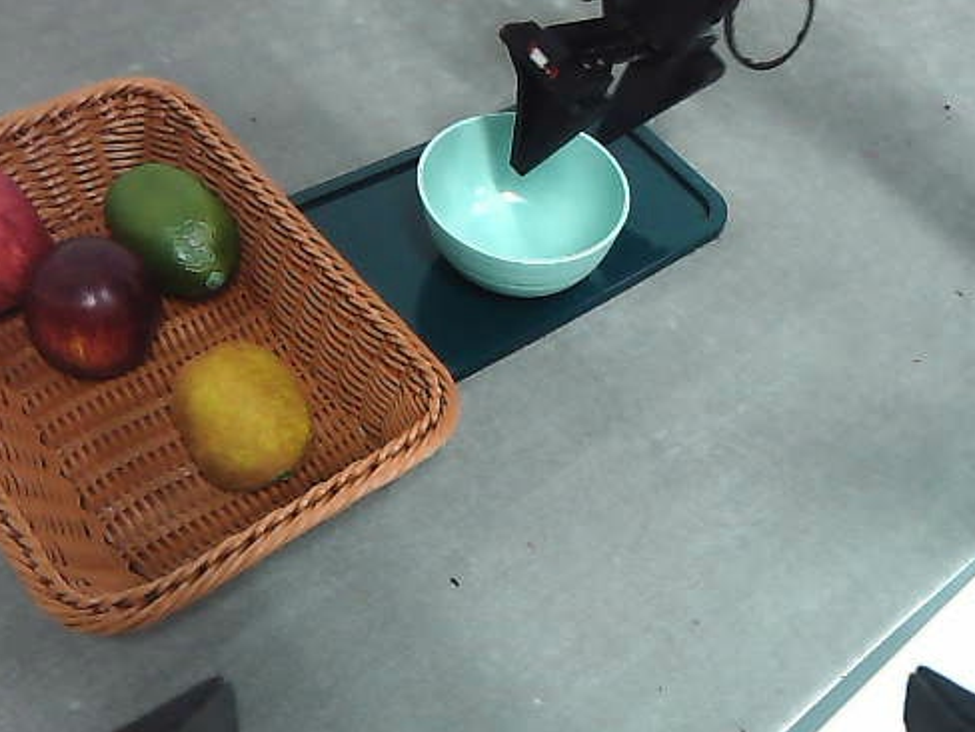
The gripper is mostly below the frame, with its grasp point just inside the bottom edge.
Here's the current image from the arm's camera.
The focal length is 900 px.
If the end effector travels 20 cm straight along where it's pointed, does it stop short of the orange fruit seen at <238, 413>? yes
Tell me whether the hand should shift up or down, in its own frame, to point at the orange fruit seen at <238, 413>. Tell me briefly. It's down in the gripper's frame.
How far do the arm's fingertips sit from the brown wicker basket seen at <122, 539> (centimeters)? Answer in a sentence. From the fingertips, the distance to the brown wicker basket seen at <122, 539> comes to 36.7 cm.
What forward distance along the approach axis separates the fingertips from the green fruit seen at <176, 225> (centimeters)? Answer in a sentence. The forward offset of the green fruit seen at <176, 225> from the gripper's fingertips along the gripper's pointing direction is 36.8 cm.
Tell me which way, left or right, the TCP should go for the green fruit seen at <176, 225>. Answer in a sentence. Horizontally, the green fruit seen at <176, 225> is offset from the gripper to the left.
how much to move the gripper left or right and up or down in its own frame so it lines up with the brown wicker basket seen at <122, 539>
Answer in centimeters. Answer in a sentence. Move the gripper 21.1 cm to the left and 10.3 cm down.
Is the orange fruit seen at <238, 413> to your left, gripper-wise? yes
